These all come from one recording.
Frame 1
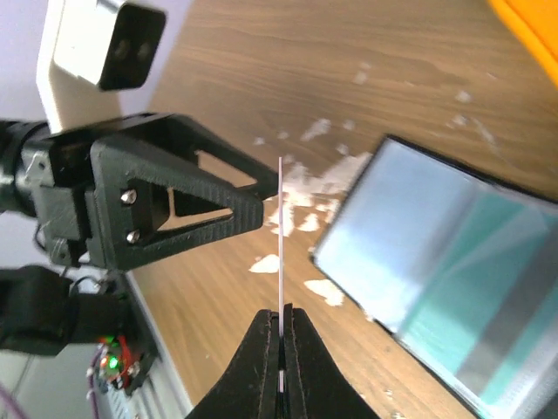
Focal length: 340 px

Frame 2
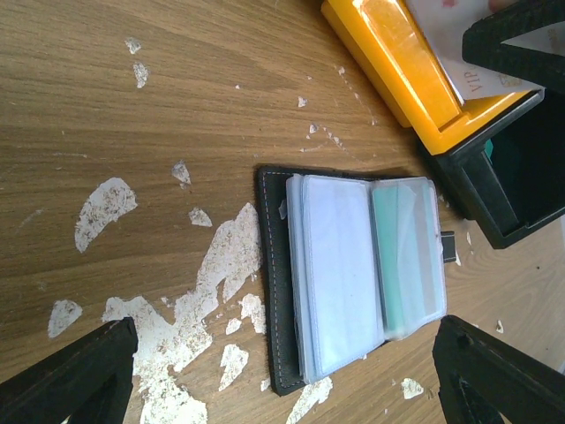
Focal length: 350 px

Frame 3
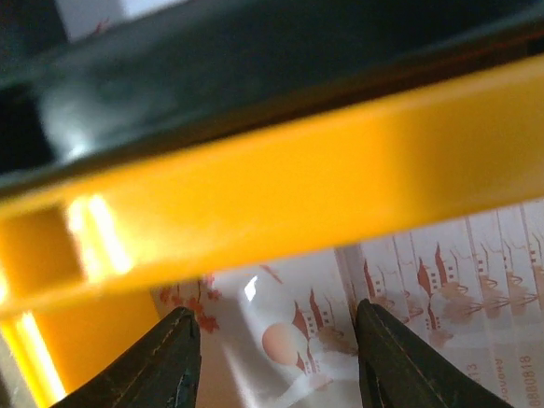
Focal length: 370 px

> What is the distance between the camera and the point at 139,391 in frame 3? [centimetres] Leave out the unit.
6.1
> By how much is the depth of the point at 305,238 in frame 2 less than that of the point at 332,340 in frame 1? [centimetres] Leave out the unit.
6.5
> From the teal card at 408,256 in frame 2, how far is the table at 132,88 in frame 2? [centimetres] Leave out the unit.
17.5
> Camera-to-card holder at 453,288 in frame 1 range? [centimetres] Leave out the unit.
16.9
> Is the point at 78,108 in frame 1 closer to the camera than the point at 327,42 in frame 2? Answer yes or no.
yes
